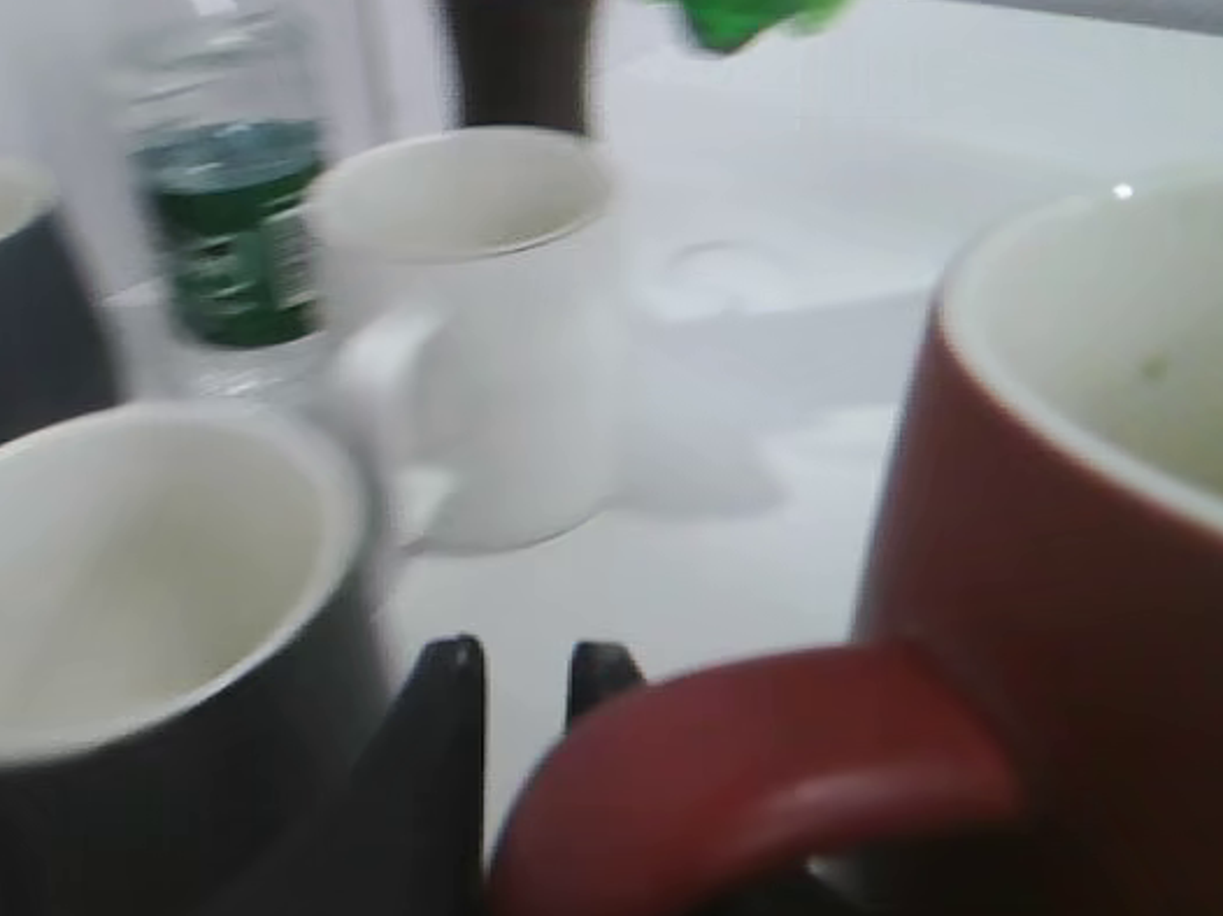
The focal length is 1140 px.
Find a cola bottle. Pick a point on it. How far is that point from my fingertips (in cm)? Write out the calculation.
Where the fingertips would meet: at (524, 755), depth ≈ 12.0 cm
Cola bottle: at (519, 3), depth ≈ 37.7 cm
Ahead = object depth - fingertip depth = 37.7 - 12.0 = 25.7 cm
Right of the fingertips ≈ 0.4 cm
Down from the fingertips ≈ -17.1 cm
Total distance = √(ahead² + right² + down²) = √(25.7² + 0.4² + (-17.1)²) = 30.9 cm
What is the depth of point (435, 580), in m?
0.30
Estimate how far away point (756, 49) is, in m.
0.66
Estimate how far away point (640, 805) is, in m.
0.07
